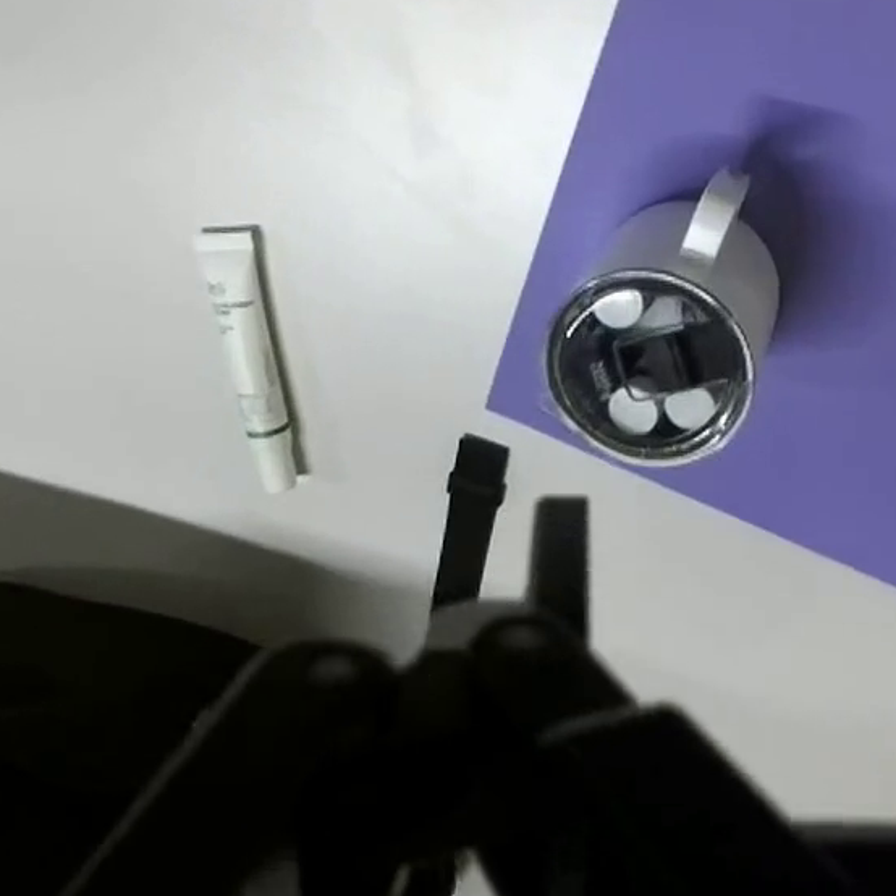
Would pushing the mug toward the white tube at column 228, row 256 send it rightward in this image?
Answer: No.
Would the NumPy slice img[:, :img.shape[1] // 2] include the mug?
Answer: No.
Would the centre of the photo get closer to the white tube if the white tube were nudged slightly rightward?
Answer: Yes.
